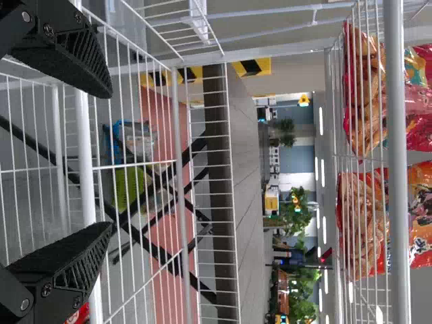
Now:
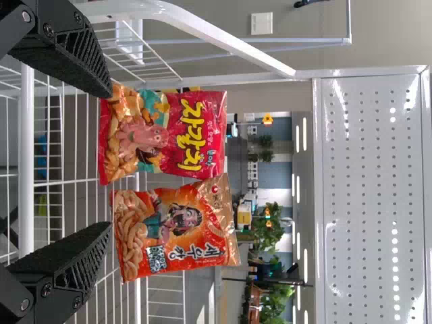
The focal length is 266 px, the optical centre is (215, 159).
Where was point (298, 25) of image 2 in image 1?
out of view
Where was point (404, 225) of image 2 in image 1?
out of view
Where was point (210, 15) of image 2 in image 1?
out of view
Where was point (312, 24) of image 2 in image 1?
out of view
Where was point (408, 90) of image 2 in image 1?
out of view
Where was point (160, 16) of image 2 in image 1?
out of view
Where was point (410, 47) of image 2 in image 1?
out of view
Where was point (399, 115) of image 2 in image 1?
out of view
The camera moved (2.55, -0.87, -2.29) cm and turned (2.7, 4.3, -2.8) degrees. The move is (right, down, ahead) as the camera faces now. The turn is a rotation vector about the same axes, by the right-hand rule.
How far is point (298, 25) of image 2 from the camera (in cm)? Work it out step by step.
Match in image 1: out of view, so can't triangulate
Depth by eye ≈ 142.9 cm
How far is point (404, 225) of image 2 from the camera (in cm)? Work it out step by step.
Match in image 1: out of view, so can't triangulate
Depth by eye ≈ 44.7 cm
